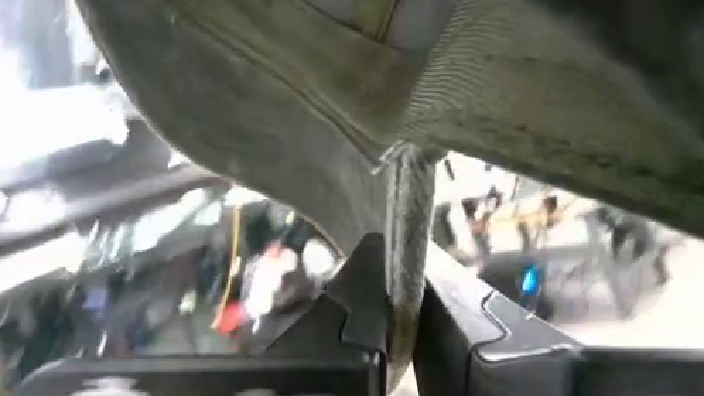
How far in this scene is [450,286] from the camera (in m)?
0.077

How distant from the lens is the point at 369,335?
6.3cm

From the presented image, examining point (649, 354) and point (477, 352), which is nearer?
point (649, 354)

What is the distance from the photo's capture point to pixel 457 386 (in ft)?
0.213

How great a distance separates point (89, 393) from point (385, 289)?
50 mm

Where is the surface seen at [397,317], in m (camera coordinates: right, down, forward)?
(0.009, 0.022, 0.087)

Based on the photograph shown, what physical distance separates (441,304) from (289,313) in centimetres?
431.6

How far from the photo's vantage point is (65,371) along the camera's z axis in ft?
0.115

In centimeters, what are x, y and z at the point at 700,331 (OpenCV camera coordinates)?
(192.3, 73.7, 250.7)

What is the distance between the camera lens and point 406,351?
0.291ft

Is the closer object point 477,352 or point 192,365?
point 192,365

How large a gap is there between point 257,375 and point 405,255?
0.168 ft

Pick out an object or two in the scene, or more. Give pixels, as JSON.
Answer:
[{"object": "grey cap", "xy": [502, 85]}]

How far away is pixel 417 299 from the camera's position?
82 millimetres

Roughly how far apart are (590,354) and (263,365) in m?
0.025

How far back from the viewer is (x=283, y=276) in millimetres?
4313

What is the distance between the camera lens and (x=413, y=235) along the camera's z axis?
81 mm
